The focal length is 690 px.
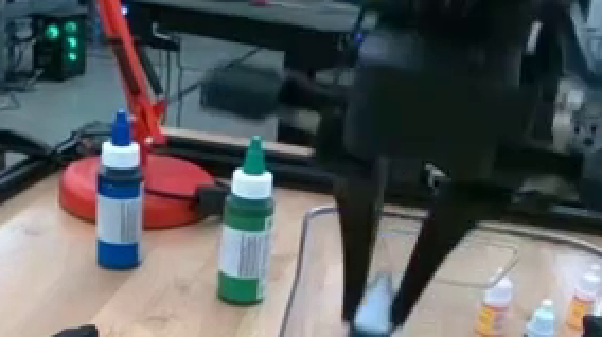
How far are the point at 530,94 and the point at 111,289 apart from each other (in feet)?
1.135

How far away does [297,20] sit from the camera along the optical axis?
113.8cm

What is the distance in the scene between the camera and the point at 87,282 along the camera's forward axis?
18.84 inches

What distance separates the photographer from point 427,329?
455 millimetres

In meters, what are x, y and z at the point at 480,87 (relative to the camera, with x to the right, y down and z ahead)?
(0.053, -0.024, 0.210)

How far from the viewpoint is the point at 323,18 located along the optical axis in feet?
3.840

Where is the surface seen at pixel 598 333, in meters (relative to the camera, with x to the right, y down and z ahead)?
(0.043, 0.024, 0.099)

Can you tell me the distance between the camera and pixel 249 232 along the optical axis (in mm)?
467

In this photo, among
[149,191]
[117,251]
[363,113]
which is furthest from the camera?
[149,191]

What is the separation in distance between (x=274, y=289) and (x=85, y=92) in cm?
357.7

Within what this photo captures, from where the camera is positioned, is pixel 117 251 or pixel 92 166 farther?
pixel 92 166

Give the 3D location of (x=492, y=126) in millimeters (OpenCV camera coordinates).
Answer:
(58, -13, 214)

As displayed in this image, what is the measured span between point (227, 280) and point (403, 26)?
0.291m

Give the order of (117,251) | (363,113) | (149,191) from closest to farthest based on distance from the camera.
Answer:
(363,113), (117,251), (149,191)

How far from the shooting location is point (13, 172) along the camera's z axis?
0.623 meters

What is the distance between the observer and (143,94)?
625mm

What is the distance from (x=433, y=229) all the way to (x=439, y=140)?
5.8 cm

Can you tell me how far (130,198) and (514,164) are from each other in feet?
1.040

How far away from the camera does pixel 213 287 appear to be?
0.493 metres

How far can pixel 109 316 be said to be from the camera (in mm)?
440

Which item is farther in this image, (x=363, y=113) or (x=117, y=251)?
(x=117, y=251)

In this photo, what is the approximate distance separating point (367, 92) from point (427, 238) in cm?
7.8
